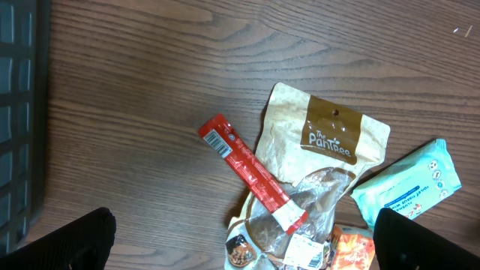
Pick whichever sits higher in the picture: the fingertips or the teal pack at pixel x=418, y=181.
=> The teal pack at pixel x=418, y=181 is higher in the picture.
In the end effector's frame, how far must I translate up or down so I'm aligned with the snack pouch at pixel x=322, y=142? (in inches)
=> Move the gripper 2 inches down.
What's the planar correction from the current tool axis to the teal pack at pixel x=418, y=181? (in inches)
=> Go 9 inches right and 4 inches down.
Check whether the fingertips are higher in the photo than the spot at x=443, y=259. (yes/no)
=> Yes.
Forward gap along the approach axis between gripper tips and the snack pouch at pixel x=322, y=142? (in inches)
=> 6 inches along the approach axis.
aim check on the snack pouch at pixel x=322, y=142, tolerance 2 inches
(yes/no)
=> no
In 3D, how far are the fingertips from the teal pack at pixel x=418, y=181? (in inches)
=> Roughly 12 inches.
